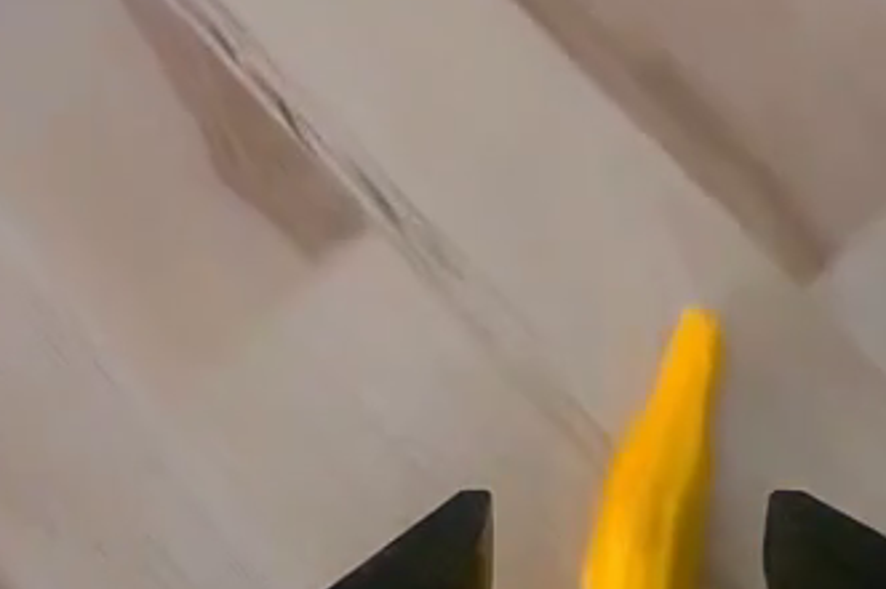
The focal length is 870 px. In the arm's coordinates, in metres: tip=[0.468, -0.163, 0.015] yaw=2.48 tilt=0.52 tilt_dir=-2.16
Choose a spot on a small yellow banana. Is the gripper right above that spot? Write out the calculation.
Small yellow banana: pixel (647, 539)
Where the gripper would land: (641, 537)
Gap right in the image ≈ 0.001 m
Gap up in the image ≈ 0.000 m
Image right, in the arm's axes = (cos(yaw), sin(yaw)) = (cos(2.48), sin(2.48)) = (-0.789, 0.614)
Image up, in the arm's axes = (-sin(yaw), cos(yaw)) = (-0.614, -0.789)
Move = gap right × image right + gap up × image up = 0.001 × (-0.789, 0.614) + 0.000 × (-0.614, -0.789) = (-0.001, 0.001) m
Goal = tip + move = (0.468, -0.163) + (-0.001, 0.001) = (0.467, -0.162) m
Distance to move = √((-0.001)² + 0.001²) = 0.001 m
Lined up (within 0.02 m)? 0.001 < 0.02, so yes
